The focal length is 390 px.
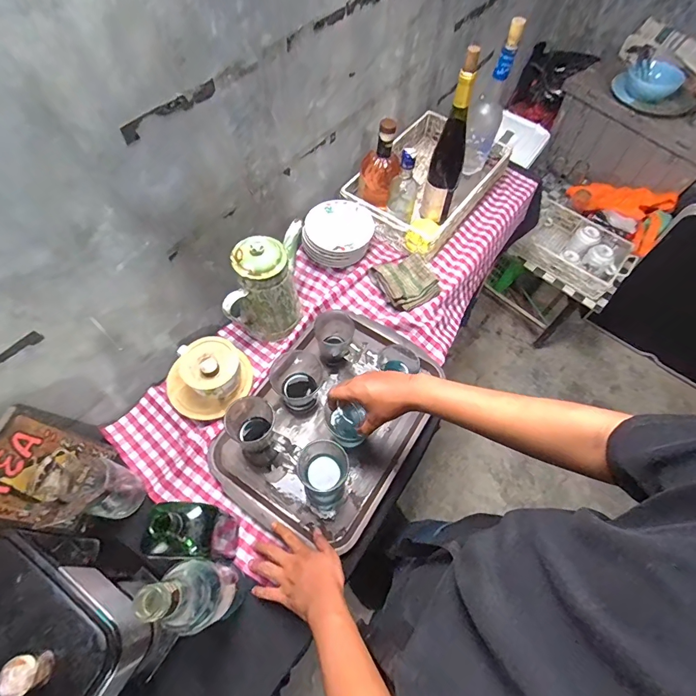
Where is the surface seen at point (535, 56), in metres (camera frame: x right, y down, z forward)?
(0.777, -1.204, 1.601)

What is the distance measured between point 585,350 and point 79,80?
6.462ft

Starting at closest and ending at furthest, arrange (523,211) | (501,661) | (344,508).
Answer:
(501,661), (344,508), (523,211)

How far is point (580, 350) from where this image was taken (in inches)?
69.95

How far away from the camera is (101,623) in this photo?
37.5 cm

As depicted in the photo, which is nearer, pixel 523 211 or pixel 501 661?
pixel 501 661

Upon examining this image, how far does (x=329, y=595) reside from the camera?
1.701 ft

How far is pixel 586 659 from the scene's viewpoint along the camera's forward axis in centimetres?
21.2

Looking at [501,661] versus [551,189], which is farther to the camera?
[551,189]

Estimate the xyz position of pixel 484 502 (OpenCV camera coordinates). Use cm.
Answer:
(47.5, 54.0, 135.0)

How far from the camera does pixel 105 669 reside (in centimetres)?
36.2

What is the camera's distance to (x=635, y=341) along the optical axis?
1.743m

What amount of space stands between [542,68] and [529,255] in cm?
87.2

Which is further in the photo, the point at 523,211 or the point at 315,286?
the point at 523,211

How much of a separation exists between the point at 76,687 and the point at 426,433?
0.562 meters

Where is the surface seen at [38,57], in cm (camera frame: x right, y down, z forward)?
(-29.2, -27.4, 36.6)

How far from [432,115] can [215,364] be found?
0.897m

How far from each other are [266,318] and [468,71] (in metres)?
0.565

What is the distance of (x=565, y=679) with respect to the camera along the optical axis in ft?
0.687

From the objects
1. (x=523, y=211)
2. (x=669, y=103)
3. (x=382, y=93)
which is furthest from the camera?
(x=669, y=103)

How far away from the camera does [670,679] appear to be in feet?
0.570

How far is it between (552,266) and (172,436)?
130.5 cm

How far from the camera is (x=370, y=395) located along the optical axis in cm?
55.5
